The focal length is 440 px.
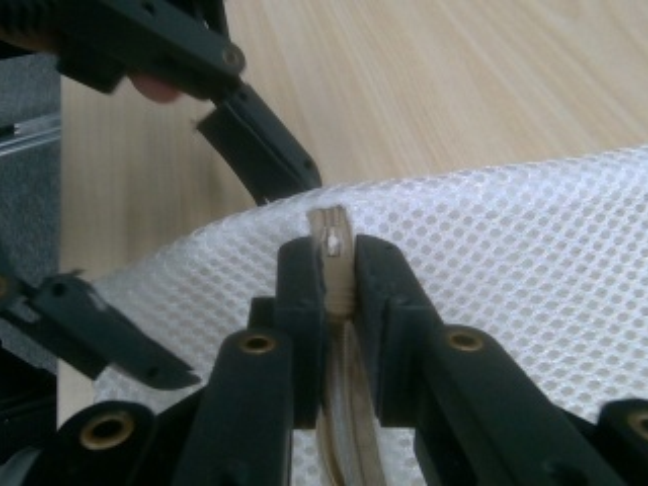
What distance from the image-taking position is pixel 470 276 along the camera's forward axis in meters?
0.140

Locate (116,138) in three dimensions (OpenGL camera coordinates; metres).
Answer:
(-0.090, 0.045, -0.184)

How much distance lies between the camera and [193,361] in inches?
4.34

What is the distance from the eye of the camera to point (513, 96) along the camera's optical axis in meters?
0.176

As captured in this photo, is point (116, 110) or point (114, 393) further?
point (116, 110)

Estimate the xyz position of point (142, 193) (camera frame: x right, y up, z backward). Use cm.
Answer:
(-7.2, 2.0, -17.0)

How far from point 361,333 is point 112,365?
61mm

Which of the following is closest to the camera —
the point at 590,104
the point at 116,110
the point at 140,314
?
the point at 140,314

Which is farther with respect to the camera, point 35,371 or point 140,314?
point 35,371

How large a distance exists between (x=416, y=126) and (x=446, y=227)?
5.2 cm

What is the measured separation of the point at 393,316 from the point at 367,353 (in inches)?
0.55

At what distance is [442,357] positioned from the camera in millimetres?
64

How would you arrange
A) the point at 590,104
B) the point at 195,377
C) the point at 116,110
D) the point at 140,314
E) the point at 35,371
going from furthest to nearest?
1. the point at 35,371
2. the point at 116,110
3. the point at 590,104
4. the point at 140,314
5. the point at 195,377

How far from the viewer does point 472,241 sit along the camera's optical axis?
0.142 m

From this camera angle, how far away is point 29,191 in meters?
0.988

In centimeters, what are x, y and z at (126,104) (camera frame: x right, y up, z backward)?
(-8.9, 6.3, -19.3)

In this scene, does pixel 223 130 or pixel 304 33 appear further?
pixel 304 33

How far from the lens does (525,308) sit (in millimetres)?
136

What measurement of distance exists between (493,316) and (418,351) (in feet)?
0.240

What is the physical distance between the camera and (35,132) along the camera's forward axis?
42.31 inches

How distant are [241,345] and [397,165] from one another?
0.117 meters

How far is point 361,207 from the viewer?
4.74 inches

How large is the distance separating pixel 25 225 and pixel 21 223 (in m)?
0.013
